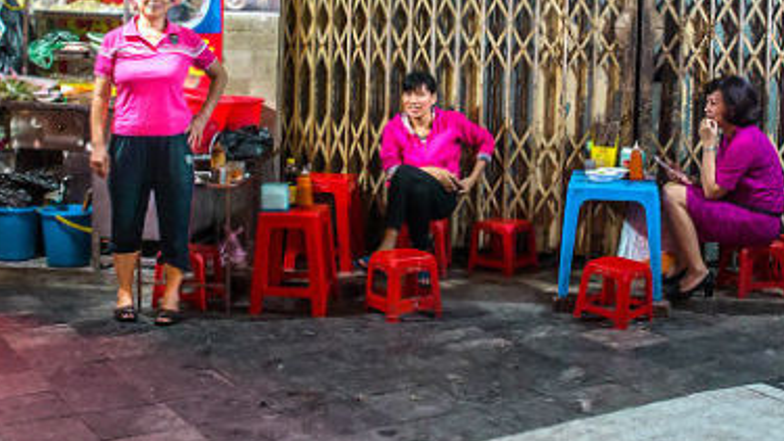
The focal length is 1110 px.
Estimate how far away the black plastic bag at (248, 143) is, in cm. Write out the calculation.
Edge pixels: (217, 147), (272, 136)
Actual span ≈ 34.2 cm
Span in pixels = √((272 − 217)² + (147 − 136)²) = 56 px
Distance = focal length × actual span ÷ span in pixels = 1110 × 34.2 ÷ 56 = 677.9 cm
